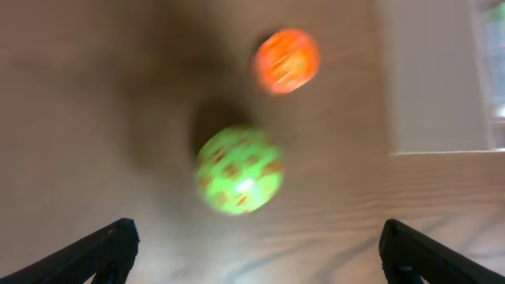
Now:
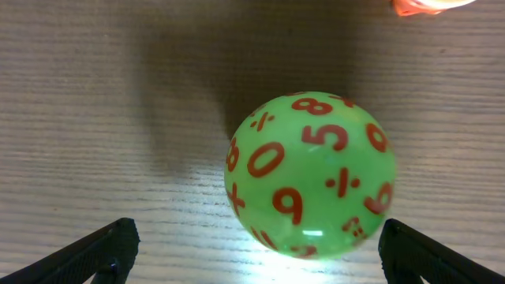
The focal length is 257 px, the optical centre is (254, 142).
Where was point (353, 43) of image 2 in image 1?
[261, 102]
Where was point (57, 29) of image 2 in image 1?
[86, 100]
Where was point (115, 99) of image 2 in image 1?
[122, 140]
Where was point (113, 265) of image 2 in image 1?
on the gripper
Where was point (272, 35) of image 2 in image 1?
[217, 99]
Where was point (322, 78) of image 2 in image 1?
[247, 121]
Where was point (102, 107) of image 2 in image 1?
[112, 146]
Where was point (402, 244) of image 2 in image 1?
on the gripper
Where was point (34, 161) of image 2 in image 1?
[56, 188]
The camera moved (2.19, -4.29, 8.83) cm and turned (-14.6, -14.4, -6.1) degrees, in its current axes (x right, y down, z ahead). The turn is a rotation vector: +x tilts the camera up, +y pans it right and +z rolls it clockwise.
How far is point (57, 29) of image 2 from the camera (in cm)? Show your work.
In image 1: (86, 100)
Lens distortion: small
With the camera's turn undone = (86, 100) rotated by (14.6, 14.4, 6.1) degrees = (166, 24)
Disparity in x = 166 - 57 = 109 px
Pixels from centre = 166 - 254 = -88 px
Depth = (focal length × move right - pixels from centre × move ahead) / disparity = (257 × 2.19 - (-88) × 8.83) / 109 = (562.83 - (-777.04)) / 109 = 1339.87 / 109 = 12.3 cm
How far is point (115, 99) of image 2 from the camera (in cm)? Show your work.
In image 1: (122, 140)
Lens distortion: small
With the camera's turn undone = (122, 140) rotated by (14.6, 14.4, 6.1) degrees = (197, 66)
Disparity in x = 197 - 115 = 82 px
Pixels from centre = 197 - 254 = -57 px
Depth = (focal length × move right - pixels from centre × move ahead) / disparity = (257 × 2.19 - (-57) × 8.83) / 82 = (562.83 - (-503.31)) / 82 = 1066.14 / 82 = 13.0 cm
